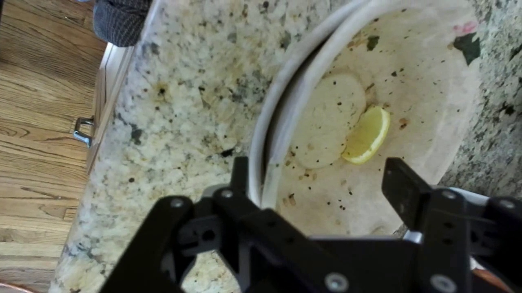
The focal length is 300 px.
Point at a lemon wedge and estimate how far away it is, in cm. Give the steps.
Location: (365, 139)
Endpoints: (350, 162), (384, 110)
Span in pixels = sqrt((384 - 350)**2 + (162 - 110)**2) = 62 px
Real span ~ 5.5 cm
Distance from the camera = focal length * real span / span in pixels = 300 * 5.5 / 62 = 26.6 cm
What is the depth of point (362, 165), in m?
0.290
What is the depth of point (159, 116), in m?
0.202
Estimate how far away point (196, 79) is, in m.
0.202
